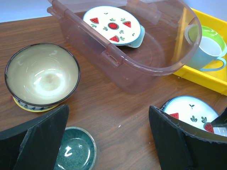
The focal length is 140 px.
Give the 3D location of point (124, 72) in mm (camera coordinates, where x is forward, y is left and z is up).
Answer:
(313, -20, 32)

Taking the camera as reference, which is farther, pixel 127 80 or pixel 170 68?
pixel 127 80

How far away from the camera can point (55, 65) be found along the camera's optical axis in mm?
301

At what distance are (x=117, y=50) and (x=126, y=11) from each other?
336 millimetres

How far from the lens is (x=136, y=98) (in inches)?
16.13

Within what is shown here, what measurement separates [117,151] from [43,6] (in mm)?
567

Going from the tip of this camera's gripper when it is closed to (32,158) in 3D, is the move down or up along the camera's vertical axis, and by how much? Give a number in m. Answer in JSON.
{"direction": "down", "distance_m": 0.019}

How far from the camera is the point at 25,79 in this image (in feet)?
0.89

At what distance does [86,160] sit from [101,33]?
379 mm

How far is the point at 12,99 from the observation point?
0.35m

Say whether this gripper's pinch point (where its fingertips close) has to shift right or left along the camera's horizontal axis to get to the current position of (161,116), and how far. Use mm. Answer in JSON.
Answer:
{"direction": "right", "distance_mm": 45}

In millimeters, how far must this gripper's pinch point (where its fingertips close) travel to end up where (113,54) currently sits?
156

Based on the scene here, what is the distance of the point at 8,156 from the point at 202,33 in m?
0.69

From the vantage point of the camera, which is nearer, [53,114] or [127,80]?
[53,114]

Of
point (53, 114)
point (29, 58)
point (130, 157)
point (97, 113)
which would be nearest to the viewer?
point (53, 114)

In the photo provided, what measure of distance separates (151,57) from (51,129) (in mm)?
456

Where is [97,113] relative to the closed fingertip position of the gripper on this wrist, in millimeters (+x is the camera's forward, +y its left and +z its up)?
(220, 41, -49)

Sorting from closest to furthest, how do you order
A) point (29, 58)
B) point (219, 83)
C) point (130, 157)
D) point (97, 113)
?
point (29, 58) → point (130, 157) → point (97, 113) → point (219, 83)

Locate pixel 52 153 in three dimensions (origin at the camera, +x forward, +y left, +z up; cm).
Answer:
(11.0, 5.1, -5.4)

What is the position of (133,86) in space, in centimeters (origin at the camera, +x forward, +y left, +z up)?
(37.8, -4.8, 0.0)

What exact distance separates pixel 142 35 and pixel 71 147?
1.401 ft

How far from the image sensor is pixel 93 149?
0.27 metres

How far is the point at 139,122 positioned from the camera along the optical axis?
0.38m

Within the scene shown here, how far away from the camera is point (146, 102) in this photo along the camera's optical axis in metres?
0.41

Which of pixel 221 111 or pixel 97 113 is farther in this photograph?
pixel 221 111

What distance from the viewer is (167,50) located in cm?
53.0

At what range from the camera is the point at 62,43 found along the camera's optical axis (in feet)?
1.52
